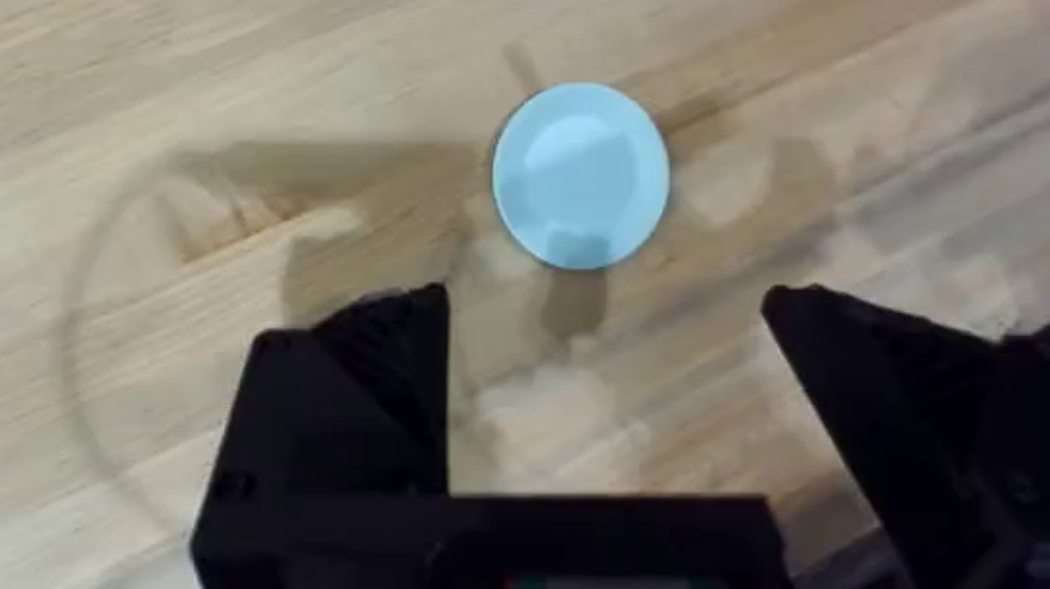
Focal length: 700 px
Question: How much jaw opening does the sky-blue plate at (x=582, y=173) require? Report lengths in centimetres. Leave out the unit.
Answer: 11.7

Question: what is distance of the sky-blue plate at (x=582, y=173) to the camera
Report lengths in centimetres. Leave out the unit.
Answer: 43.3

